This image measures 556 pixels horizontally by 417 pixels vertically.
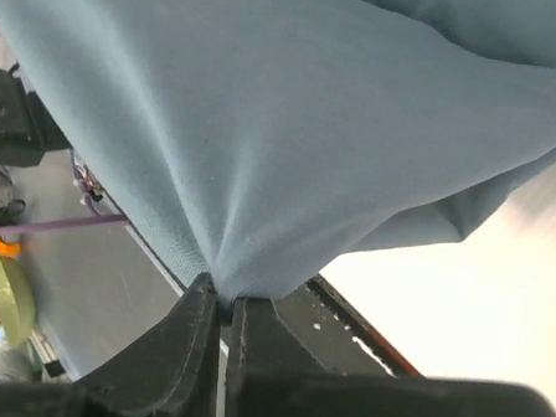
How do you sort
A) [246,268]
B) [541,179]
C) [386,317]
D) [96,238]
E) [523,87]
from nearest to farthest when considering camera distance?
[246,268]
[523,87]
[541,179]
[386,317]
[96,238]

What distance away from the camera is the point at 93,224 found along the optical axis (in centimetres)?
59.4

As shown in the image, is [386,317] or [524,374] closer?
[524,374]

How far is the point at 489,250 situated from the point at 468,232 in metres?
0.016

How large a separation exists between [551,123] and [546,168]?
0.050m

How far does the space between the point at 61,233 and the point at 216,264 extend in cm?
64.8

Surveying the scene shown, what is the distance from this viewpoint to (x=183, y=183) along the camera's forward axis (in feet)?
0.454

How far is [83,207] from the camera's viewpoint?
0.640 m

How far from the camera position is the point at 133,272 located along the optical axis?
577 millimetres

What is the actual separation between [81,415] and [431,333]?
29.9cm

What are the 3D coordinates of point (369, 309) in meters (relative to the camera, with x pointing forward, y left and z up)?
(0.344, -0.058, -0.065)

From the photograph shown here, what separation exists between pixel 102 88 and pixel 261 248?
0.073 metres

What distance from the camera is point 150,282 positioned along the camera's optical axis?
0.553 m

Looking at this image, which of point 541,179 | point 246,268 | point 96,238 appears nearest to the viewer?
point 246,268

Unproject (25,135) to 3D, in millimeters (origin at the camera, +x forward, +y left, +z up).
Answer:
(477, 233, 67)

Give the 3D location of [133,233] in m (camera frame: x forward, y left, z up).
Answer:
(0.556, 0.154, -0.027)

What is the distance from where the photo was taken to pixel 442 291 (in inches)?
11.89

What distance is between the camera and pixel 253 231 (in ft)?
0.429

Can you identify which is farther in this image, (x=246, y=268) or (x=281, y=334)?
(x=246, y=268)

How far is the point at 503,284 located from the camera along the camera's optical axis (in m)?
0.275

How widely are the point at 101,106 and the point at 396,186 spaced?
9.0cm

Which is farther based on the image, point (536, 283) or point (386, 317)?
point (386, 317)

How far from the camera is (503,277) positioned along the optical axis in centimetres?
27.4
